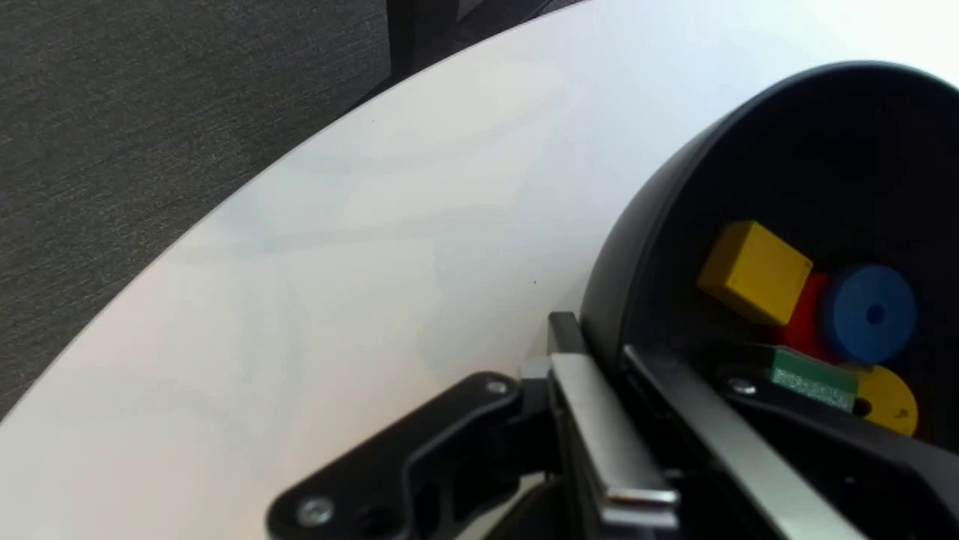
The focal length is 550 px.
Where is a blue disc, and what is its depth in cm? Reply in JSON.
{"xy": [867, 302], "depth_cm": 18.9}
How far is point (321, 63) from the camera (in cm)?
95.8
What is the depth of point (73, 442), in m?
0.197
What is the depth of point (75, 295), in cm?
89.2
